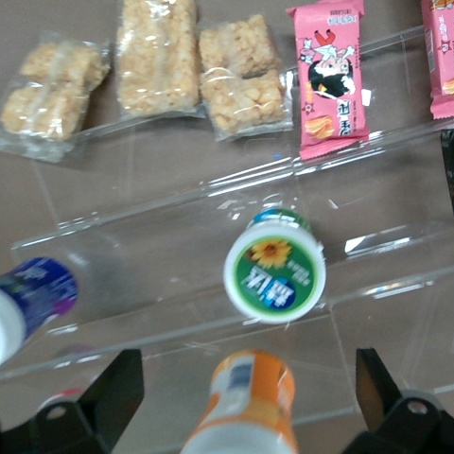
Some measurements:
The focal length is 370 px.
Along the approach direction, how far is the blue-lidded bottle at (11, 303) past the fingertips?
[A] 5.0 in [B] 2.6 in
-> B
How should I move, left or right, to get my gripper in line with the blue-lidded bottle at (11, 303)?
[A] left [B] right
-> A
